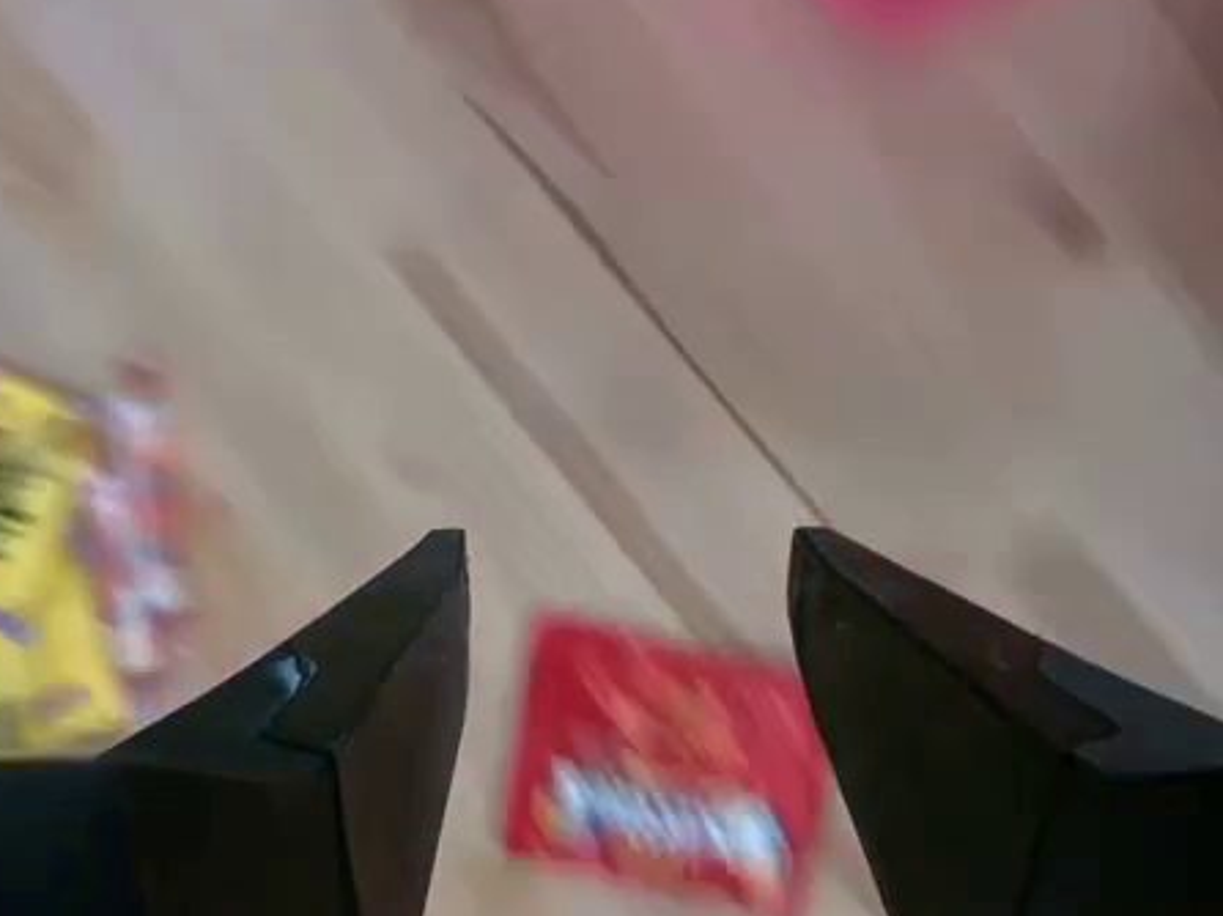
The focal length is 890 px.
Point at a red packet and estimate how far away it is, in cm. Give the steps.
Pixel: (673, 758)
Edge pixels: (515, 726), (827, 803)
Size in the image = √((827 - 515)² + (803 - 726)²) = 321 px
Physical size ≈ 8.4 cm
Depth = focal length · physical size / size in the image = 890 · 8.4 / 321 = 23.3 cm
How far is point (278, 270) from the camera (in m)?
0.247
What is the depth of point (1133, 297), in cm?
18.9
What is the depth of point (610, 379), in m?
0.225
